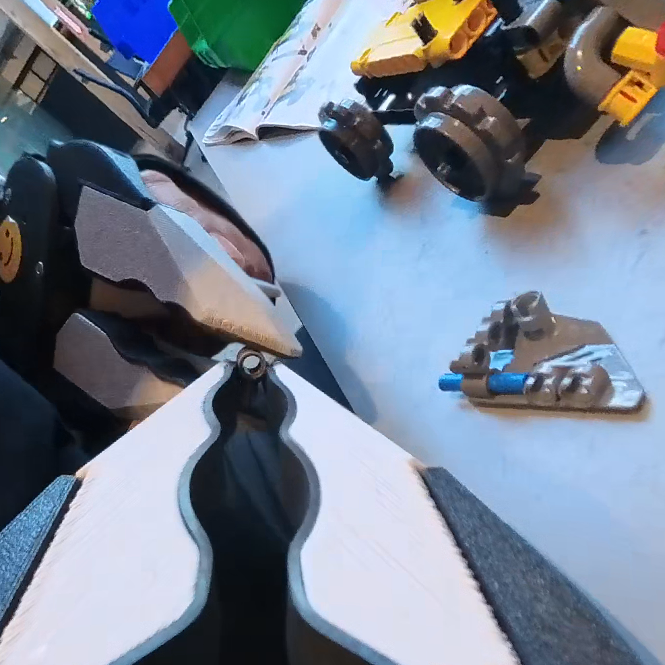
Prompt: What's the range from the camera to the blue pin at pixel (506, 384)? Use a full sentence.
Response: From the lens, the blue pin at pixel (506, 384) is about 0.135 m away.

Prompt: How far off is the grey table at pixel (660, 512) from whoever took this picture? Use a full sentence.
Response: Seen from the camera, the grey table at pixel (660, 512) lies at a depth of 0.102 m.

Prompt: How far do you reckon the spot at (571, 149) is from the grey table at pixel (660, 512)? Use a full sentence.
Response: The estimated distance from the grey table at pixel (660, 512) to the spot at (571, 149) is 0.119 m.

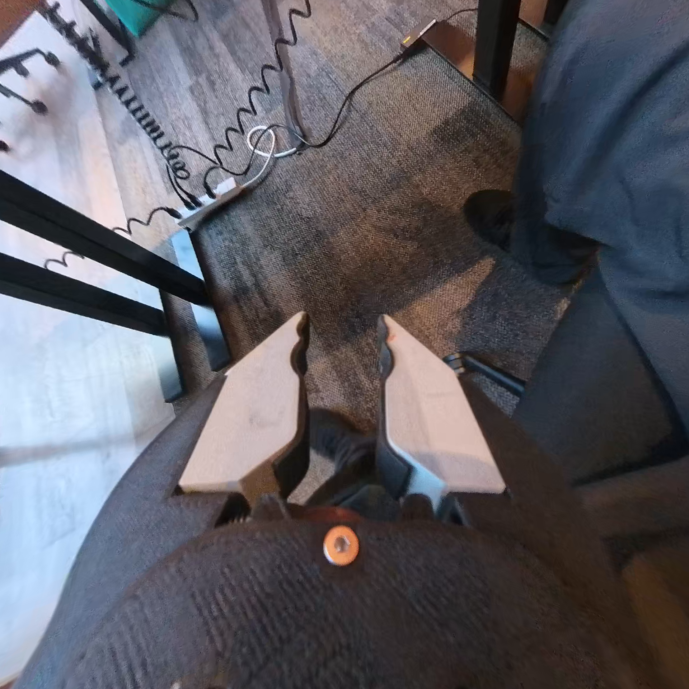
Prompt: What's the range from the camera to the spot at (28, 638)? Use a full sentence.
Response: From the lens, the spot at (28, 638) is about 0.913 m away.

Prompt: How far off is the power strip at pixel (212, 197) from whoever took this picture? Use a full sentence.
Response: Seen from the camera, the power strip at pixel (212, 197) lies at a depth of 0.998 m.

Prompt: How far do you reckon the power strip at pixel (212, 197) is from the spot at (414, 368)? Use a full sentence.
Response: The estimated distance from the spot at (414, 368) to the power strip at pixel (212, 197) is 1.143 m.

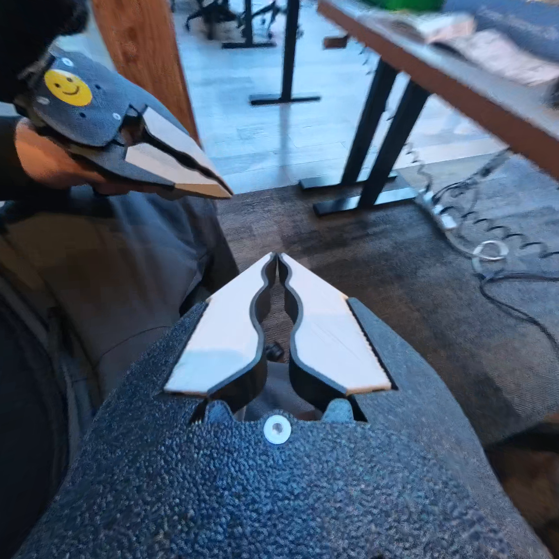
Prompt: What's the range from the camera to the wooden table at pixel (453, 78)? Use a full sentence.
Response: From the lens, the wooden table at pixel (453, 78) is about 0.340 m away.

Prompt: How far off is the yellow smiley sticker at pixel (67, 87) from whoever took this picture? Use a full sentence.
Response: Seen from the camera, the yellow smiley sticker at pixel (67, 87) lies at a depth of 0.169 m.

Prompt: How far do you reckon the wooden table at pixel (453, 78) is from the yellow smiley sticker at pixel (67, 87)? Use a full sentence.
Response: The estimated distance from the yellow smiley sticker at pixel (67, 87) to the wooden table at pixel (453, 78) is 0.466 m.

